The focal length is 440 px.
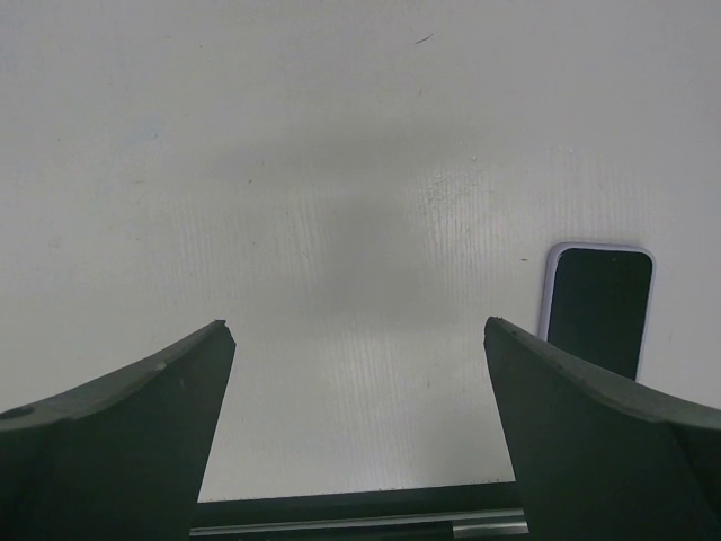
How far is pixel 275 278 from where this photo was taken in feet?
1.100

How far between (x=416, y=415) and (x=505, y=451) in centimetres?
7.7

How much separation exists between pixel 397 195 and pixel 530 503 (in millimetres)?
242

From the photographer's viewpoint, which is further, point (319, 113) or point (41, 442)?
point (319, 113)

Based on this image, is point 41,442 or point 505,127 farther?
point 505,127

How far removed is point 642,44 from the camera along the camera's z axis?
0.986 ft

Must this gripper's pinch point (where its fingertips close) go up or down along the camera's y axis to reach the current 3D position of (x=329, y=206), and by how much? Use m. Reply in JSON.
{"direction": "up", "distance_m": 0.069}

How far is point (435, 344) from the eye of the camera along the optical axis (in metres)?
0.338

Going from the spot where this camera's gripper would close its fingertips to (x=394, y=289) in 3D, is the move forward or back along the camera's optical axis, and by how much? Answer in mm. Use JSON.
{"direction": "forward", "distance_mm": 184}

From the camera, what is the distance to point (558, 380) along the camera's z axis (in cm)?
9.4

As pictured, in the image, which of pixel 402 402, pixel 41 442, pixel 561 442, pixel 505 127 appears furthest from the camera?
pixel 402 402

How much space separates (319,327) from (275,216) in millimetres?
90

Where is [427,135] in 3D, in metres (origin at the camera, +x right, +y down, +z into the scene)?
(0.047, -0.101, 0.315)

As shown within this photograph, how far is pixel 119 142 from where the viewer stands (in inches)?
12.75

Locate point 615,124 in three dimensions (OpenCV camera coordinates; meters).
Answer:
(0.180, -0.108, 0.309)

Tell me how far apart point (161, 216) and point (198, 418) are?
25.2 cm

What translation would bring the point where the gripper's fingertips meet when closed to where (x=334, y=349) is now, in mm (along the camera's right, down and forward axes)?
(-20, 39, 192)

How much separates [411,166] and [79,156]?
0.814ft

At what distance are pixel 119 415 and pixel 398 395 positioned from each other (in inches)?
11.12

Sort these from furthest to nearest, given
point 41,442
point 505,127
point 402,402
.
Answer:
point 402,402 → point 505,127 → point 41,442

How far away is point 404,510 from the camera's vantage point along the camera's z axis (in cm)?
36.0

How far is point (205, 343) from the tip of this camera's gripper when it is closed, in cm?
5.0

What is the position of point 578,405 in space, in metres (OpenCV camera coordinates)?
(0.042, 0.025, 0.086)

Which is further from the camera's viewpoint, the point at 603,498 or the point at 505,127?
the point at 505,127

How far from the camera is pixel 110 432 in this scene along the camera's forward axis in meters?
0.078

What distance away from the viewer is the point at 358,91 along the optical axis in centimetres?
31.3

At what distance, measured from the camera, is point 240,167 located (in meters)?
0.324
